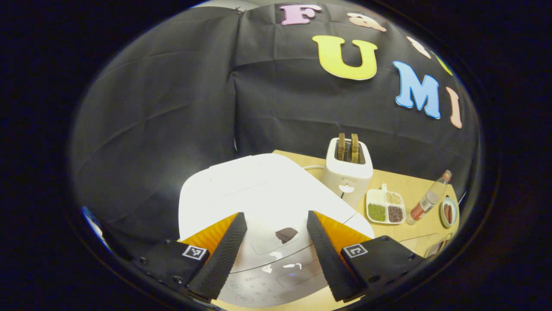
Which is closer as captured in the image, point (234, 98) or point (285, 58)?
point (285, 58)

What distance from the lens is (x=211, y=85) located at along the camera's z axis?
2.216ft

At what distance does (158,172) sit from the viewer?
1.803ft

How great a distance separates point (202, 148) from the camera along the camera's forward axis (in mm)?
776

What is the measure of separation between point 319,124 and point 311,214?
64.2 centimetres

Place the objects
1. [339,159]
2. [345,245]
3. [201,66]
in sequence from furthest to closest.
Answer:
[201,66] → [339,159] → [345,245]

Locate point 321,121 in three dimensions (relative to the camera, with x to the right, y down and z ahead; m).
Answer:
(0.244, -0.210, 0.683)

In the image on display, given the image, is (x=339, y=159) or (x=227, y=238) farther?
(x=339, y=159)

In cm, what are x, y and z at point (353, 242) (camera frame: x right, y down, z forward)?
(6.1, 7.7, 7.5)

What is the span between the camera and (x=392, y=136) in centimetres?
53.5

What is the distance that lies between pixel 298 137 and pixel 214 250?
0.77 meters

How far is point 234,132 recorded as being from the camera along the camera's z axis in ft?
3.23

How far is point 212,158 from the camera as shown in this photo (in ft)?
2.83

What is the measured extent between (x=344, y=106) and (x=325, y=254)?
704mm

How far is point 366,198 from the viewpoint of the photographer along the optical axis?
15.82 inches

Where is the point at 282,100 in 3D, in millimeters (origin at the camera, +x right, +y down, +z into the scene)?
(34, -351, 712)

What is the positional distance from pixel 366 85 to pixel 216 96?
2.827ft

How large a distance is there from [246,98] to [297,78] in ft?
1.19

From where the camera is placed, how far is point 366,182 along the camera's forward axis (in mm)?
306

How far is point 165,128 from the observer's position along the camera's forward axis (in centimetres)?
53.5

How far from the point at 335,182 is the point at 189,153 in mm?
774

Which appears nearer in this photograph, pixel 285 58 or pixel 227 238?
pixel 227 238

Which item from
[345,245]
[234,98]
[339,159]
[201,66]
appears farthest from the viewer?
[234,98]
